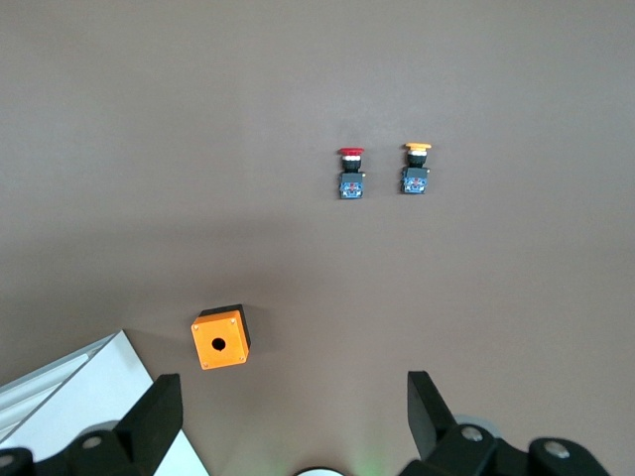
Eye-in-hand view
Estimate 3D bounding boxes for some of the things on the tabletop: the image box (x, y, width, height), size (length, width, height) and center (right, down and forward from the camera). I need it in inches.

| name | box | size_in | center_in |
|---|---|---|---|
| yellow push button switch | [191, 304, 60, 66] | [3.4, 3.2, 2.5] | [-5.9, 6.1, 24.8] |

